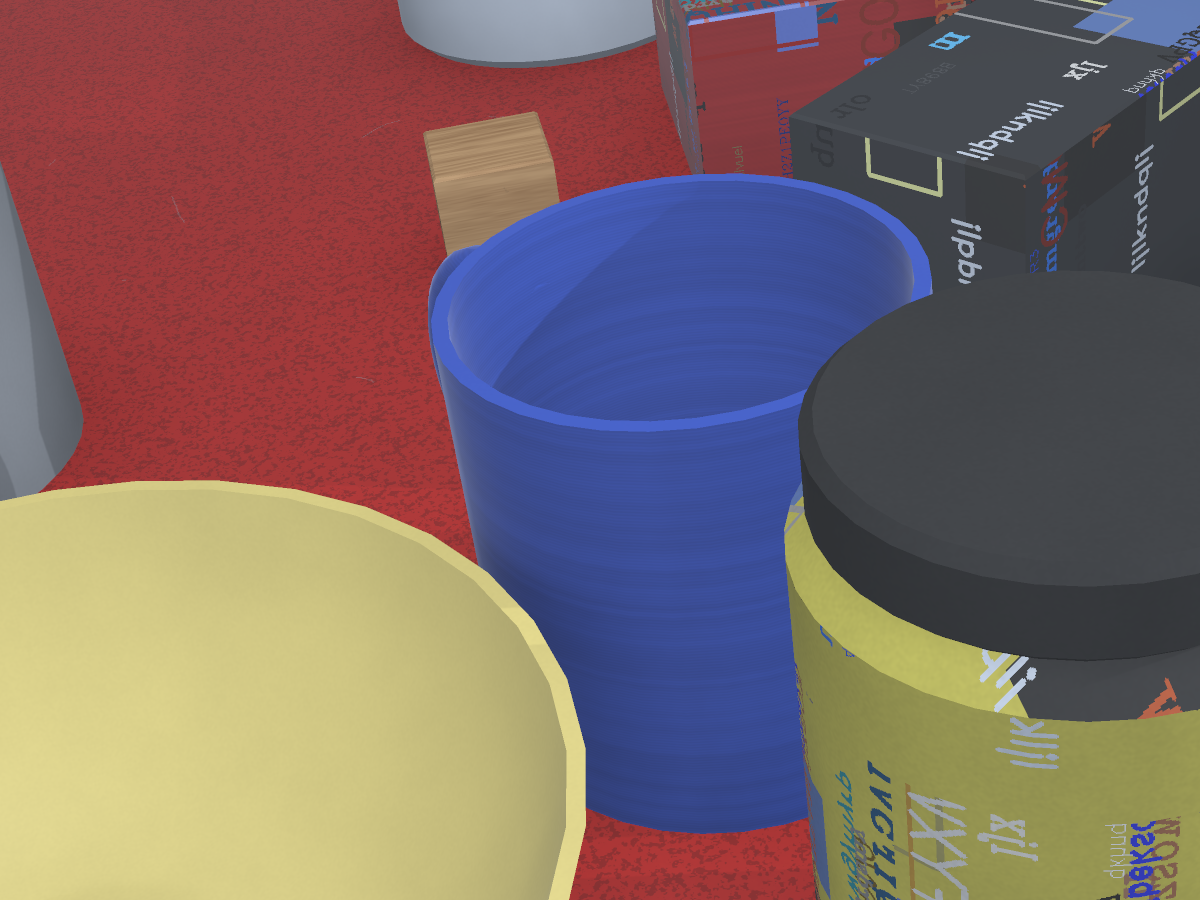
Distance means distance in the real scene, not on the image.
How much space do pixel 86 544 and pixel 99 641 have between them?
19 mm

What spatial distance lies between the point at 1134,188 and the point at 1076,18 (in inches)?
2.00

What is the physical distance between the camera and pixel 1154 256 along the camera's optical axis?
456 mm

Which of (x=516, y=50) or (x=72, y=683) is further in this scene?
(x=516, y=50)

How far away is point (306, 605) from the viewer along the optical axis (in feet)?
1.231

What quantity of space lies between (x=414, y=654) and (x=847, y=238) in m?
0.114

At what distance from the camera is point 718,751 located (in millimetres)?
353

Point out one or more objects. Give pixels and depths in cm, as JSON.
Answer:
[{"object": "block", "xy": [489, 176], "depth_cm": 53.3}]

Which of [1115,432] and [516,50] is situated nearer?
[1115,432]

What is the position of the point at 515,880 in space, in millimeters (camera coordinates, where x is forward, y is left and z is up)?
(318, 14, -70)

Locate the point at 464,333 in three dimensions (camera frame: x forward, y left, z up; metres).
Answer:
(0.365, 0.025, 0.022)

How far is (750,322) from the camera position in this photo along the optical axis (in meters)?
0.400

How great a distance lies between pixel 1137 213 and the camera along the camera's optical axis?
44.3cm

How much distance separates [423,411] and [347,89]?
0.702ft

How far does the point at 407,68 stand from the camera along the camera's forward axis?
682 millimetres

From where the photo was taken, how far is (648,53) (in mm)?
667

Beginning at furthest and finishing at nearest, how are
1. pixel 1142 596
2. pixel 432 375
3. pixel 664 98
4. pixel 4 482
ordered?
pixel 664 98 > pixel 432 375 > pixel 4 482 > pixel 1142 596

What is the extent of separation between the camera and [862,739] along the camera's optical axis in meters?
0.252
